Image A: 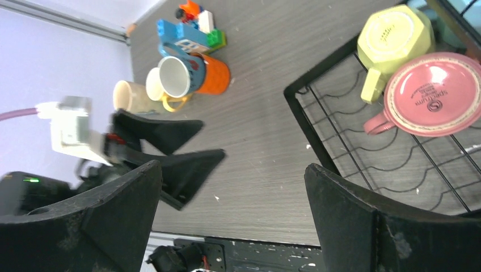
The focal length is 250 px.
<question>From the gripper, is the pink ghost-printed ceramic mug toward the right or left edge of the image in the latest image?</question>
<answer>Right</answer>
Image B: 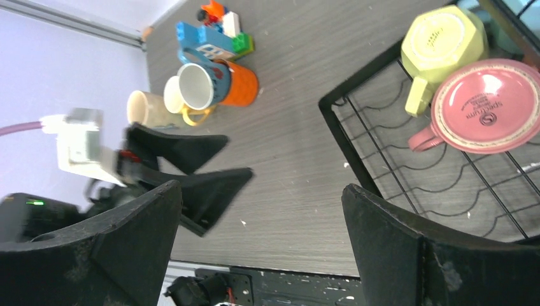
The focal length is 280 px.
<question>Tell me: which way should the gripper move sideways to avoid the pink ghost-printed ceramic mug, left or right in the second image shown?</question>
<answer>Left</answer>
